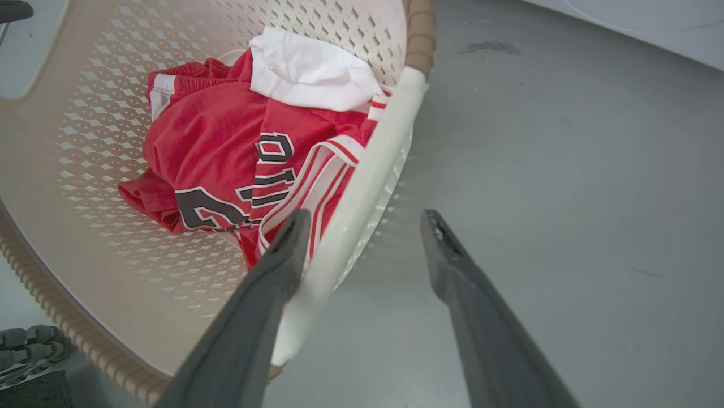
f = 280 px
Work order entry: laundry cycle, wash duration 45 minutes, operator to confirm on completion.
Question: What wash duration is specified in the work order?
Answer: 45 minutes

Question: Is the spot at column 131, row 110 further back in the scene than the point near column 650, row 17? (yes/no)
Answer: Yes

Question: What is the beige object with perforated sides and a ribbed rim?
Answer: It is a plastic laundry basket.

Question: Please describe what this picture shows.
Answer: A tilted beige basket holding red and white clothing is seen above a plain grey surface, with two dark gripper fingers in the foreground.

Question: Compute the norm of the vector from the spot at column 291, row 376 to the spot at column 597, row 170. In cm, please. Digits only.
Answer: 33.4

